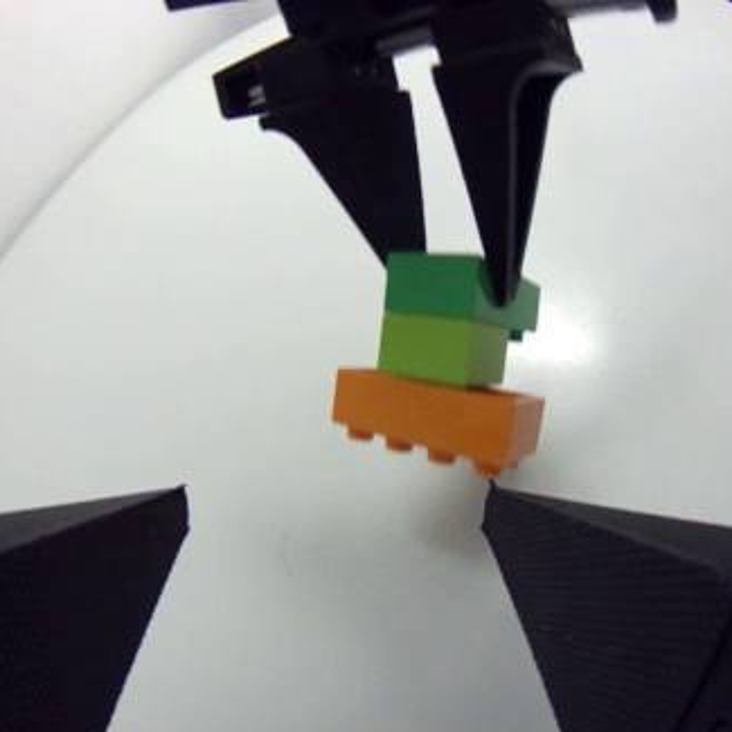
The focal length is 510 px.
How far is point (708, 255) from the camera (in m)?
0.233
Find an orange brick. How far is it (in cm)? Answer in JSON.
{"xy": [440, 422], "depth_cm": 14.6}
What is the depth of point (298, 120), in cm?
14.6
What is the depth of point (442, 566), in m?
0.198
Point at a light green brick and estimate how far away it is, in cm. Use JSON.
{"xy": [440, 345], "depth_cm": 14.7}
